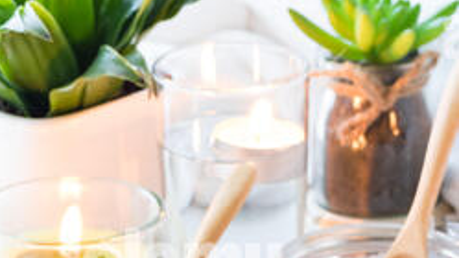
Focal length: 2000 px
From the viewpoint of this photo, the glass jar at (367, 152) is 115.0 cm away.
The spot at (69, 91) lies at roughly 112.3 cm from the camera.
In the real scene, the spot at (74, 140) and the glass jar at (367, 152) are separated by 16.9 cm, point to point.
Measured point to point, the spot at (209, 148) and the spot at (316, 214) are 10.4 cm apart.
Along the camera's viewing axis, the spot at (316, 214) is 120.8 cm out.
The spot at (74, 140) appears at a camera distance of 112.8 cm.
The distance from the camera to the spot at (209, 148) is 113.4 cm.
